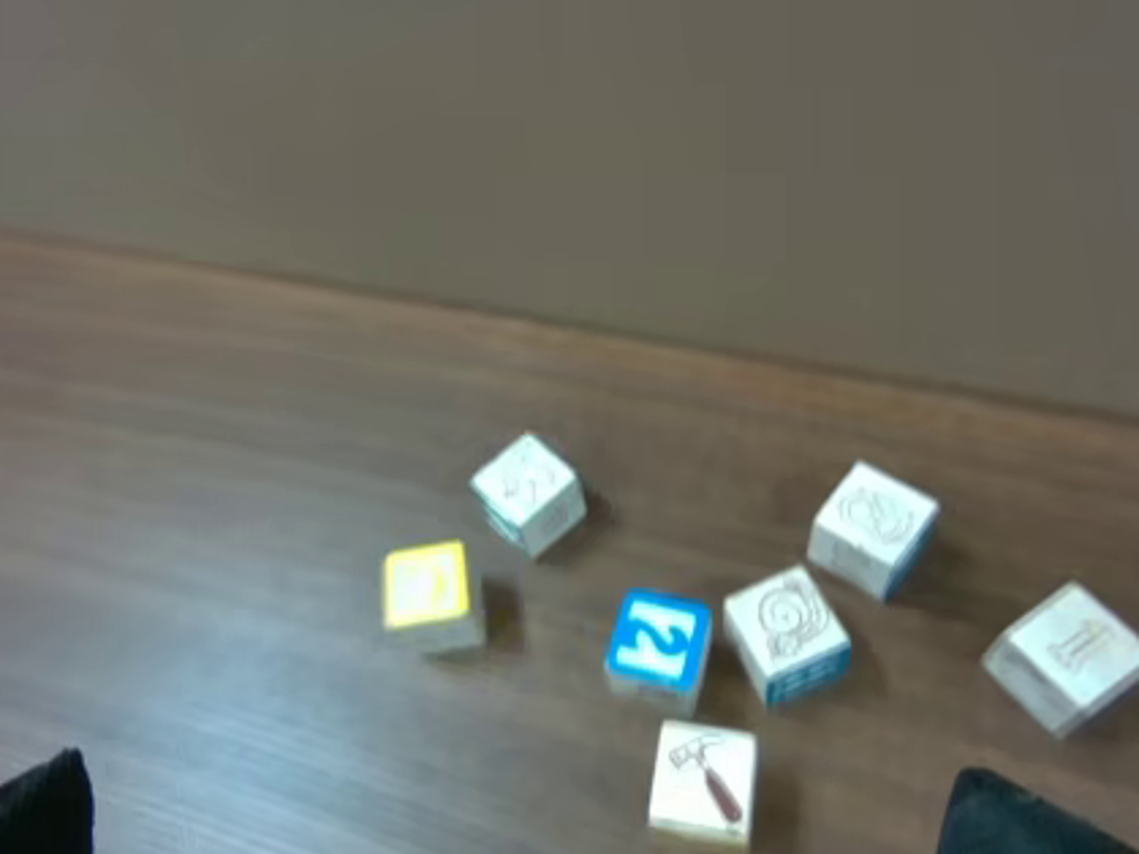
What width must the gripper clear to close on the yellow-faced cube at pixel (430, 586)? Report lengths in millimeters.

Probably around 34 millimeters.

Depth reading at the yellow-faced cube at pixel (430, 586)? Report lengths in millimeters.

313 millimeters from the camera.

